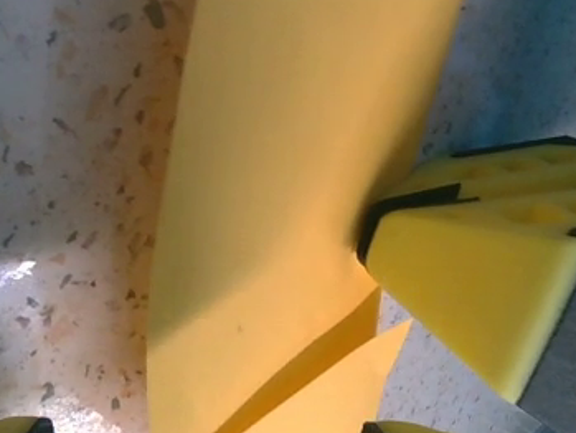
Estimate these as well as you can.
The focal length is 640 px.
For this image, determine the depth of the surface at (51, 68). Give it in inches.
Around 3.1 in
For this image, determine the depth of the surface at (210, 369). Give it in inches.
Around 4.9 in
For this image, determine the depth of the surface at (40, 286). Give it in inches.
Around 3.5 in
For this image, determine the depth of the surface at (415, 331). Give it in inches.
Around 8.5 in
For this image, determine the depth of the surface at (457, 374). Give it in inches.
Around 10.8 in
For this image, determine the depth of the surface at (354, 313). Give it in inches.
Around 6.3 in
